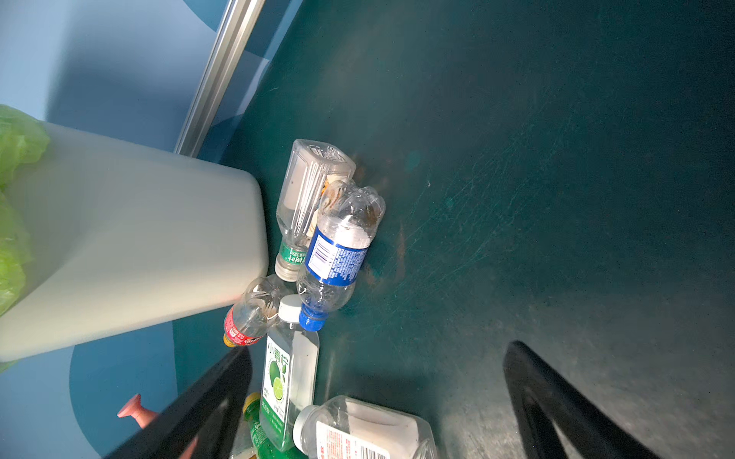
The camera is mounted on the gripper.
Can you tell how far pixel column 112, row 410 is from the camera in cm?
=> About 63.4 centimetres.
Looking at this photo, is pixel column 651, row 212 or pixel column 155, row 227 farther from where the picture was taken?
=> Pixel column 155, row 227.
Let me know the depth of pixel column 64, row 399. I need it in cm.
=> About 59.9 centimetres.
